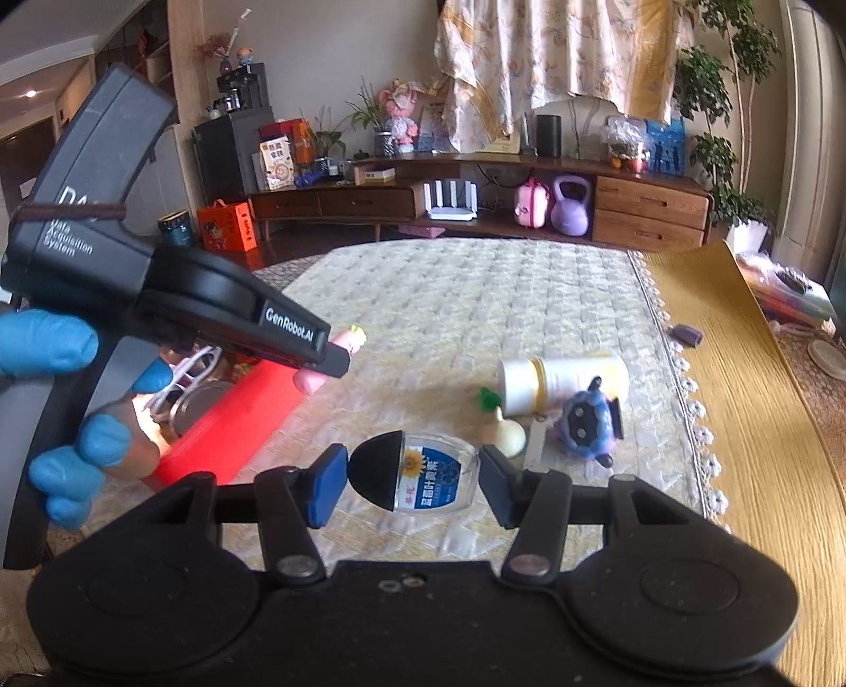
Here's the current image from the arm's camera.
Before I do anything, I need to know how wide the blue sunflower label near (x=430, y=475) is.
0.8 inches

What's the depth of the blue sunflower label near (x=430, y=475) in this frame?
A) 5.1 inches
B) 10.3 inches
A)

